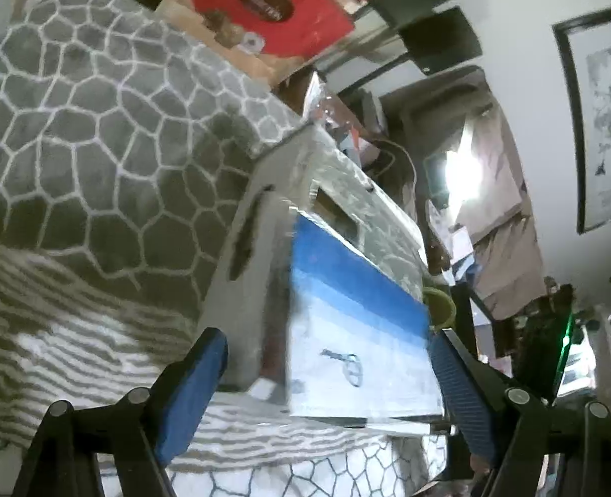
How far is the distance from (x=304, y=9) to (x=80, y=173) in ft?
1.699

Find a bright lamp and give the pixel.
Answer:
(463, 168)

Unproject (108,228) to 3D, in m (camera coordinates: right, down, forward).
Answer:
(-0.106, -0.010, 0.141)

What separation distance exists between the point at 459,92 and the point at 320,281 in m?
1.157

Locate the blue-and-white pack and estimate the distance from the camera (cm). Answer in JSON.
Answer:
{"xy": [357, 324], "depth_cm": 16.7}

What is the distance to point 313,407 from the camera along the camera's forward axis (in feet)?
0.398

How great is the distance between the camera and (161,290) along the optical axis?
0.511ft

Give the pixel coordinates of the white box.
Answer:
[252,249]

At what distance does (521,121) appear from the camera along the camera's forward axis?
3.482 feet

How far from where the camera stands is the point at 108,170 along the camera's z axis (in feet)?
0.487

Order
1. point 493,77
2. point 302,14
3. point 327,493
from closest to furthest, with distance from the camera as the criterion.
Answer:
1. point 327,493
2. point 302,14
3. point 493,77

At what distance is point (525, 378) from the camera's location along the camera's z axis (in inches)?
9.01

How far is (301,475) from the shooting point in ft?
0.562

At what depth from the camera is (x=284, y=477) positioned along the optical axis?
0.531ft

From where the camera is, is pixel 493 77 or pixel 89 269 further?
pixel 493 77

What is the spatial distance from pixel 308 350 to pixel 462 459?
406 millimetres

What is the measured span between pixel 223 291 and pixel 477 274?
1454 millimetres

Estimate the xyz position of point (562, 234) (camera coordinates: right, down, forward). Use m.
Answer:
(1.875, -0.105, 1.701)

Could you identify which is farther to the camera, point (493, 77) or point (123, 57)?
point (493, 77)

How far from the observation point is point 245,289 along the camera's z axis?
0.480 ft
